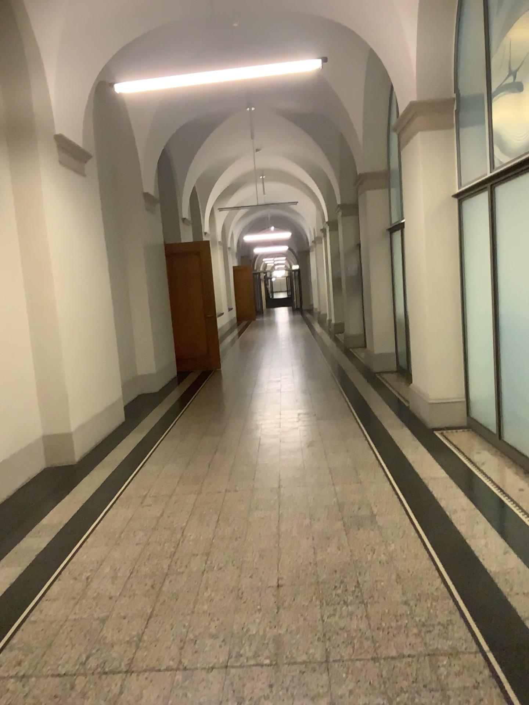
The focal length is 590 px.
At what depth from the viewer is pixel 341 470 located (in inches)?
182

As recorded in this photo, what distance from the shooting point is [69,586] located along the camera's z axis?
308cm

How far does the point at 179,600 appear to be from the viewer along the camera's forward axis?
9.43 feet

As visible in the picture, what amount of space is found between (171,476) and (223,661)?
2454 mm

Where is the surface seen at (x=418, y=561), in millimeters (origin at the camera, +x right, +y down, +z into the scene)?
(797, 1100, 3061)

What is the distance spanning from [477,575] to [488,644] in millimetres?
543

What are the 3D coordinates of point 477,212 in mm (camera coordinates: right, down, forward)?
(1742, -1142, 4855)

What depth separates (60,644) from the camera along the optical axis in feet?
8.43

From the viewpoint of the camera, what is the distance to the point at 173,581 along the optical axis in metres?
3.07

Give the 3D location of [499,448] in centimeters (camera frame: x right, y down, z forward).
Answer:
(193, 81, 487)

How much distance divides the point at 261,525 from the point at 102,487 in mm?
1580

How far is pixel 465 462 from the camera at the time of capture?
4.59m

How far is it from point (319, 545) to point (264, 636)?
2.94 feet

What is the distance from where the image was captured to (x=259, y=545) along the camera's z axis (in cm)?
343

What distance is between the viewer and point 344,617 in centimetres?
262

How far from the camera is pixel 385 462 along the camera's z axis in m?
4.75
